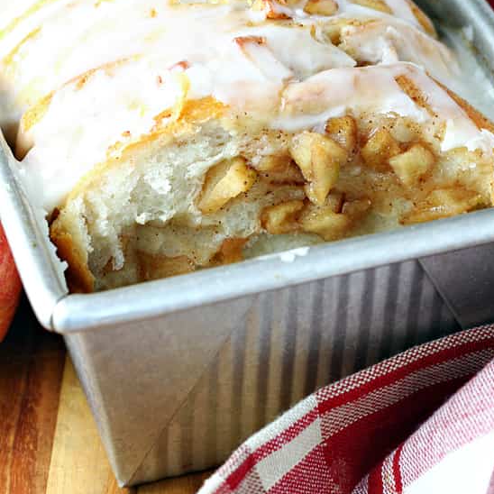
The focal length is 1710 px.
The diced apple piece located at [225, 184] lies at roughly 40cm from the camera.
